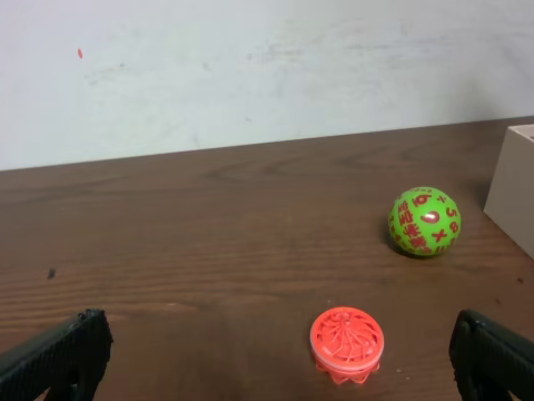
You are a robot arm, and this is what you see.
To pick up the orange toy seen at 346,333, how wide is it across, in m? 0.050
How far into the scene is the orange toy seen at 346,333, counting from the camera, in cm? 26.0
